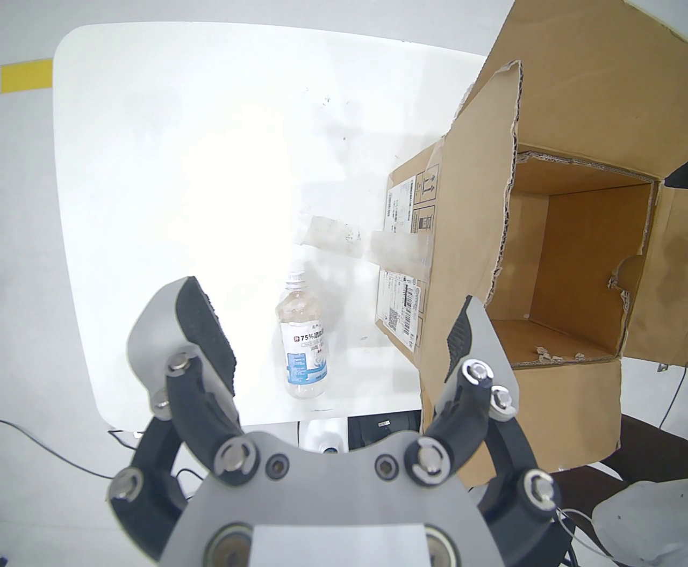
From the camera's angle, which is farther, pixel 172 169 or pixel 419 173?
pixel 172 169

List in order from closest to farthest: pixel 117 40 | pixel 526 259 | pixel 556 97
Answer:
1. pixel 556 97
2. pixel 117 40
3. pixel 526 259

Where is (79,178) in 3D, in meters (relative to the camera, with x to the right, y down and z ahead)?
(-0.344, -0.145, 0.320)

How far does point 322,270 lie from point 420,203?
18.2 cm

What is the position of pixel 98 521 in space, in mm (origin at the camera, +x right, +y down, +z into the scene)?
(-1097, 1086, 1034)

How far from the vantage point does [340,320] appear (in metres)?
0.419

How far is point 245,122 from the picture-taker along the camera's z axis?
34.0cm

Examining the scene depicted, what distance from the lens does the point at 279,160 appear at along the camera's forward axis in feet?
1.170

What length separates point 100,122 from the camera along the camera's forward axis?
0.311 m

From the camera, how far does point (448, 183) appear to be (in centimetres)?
20.4

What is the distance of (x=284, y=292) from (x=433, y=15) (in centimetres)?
123.0

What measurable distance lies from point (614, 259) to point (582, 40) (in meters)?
0.293

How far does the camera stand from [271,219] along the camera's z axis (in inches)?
14.61

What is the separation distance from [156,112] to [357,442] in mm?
994

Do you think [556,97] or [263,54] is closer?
[556,97]

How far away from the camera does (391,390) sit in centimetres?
45.9

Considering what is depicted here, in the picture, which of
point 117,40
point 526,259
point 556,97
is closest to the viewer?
point 556,97

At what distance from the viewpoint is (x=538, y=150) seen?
241 mm

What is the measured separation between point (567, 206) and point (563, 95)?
27.3cm

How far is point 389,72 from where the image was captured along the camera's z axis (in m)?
0.353

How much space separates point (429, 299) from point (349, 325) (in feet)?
0.677

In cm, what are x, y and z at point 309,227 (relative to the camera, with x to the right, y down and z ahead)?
(-3.8, -8.8, 38.1)

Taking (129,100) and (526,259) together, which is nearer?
(129,100)
